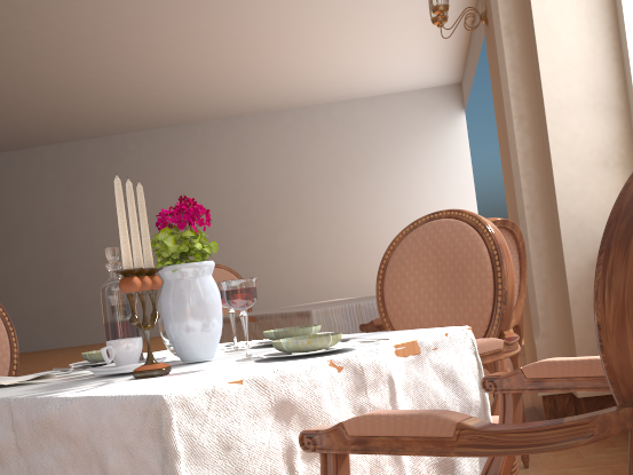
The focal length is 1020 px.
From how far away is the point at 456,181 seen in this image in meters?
19.0

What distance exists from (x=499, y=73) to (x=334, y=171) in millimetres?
14551

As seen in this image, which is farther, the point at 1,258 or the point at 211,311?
the point at 1,258

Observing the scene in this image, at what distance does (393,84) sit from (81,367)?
1652 cm

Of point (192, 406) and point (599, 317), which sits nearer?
point (599, 317)

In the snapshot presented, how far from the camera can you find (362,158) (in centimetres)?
1919

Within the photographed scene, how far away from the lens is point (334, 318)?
12.7 ft

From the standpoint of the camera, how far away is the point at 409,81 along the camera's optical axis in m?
18.2

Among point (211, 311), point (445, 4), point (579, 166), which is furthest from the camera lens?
point (445, 4)

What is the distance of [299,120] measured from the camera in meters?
19.3

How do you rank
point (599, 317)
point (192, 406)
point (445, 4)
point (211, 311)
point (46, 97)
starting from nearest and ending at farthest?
point (599, 317), point (192, 406), point (211, 311), point (445, 4), point (46, 97)

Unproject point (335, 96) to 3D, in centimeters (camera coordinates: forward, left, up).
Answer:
(1871, -35, 258)

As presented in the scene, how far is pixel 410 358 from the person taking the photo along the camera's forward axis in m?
1.75

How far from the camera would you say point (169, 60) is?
14.0 m

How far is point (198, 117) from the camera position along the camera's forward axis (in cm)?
1896

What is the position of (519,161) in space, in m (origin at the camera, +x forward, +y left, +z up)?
(4.66, -0.92, 0.34)

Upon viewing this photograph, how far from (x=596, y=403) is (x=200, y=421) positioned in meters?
3.40

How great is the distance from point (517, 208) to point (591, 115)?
21.0 inches

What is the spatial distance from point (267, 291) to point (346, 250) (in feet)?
5.58

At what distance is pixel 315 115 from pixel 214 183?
7.64 ft

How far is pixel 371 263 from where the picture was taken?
753 inches

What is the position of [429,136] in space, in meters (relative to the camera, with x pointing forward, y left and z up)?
(19.07, -2.10, 1.87)
